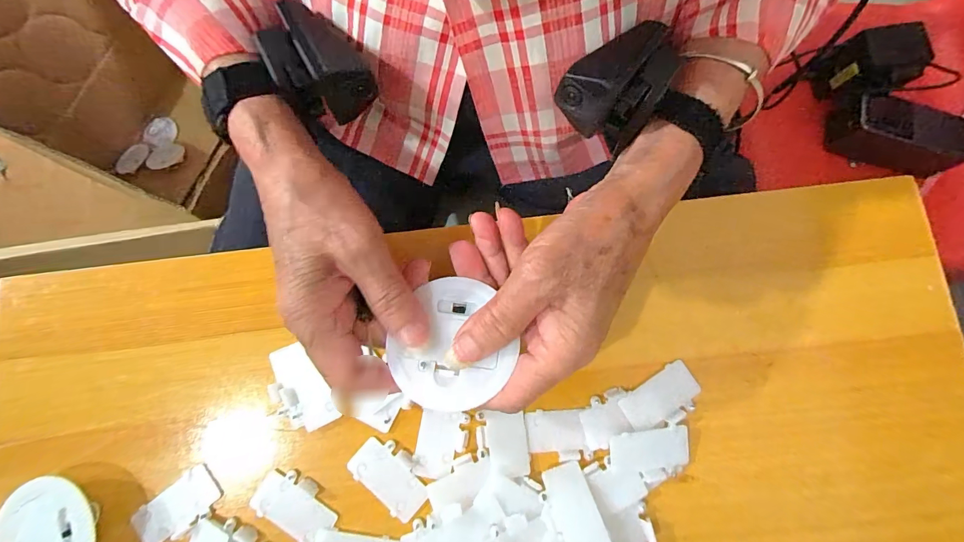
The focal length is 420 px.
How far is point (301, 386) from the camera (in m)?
0.248
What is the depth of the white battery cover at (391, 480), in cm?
24.2
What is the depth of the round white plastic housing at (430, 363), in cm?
21.4
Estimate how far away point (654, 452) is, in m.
0.238
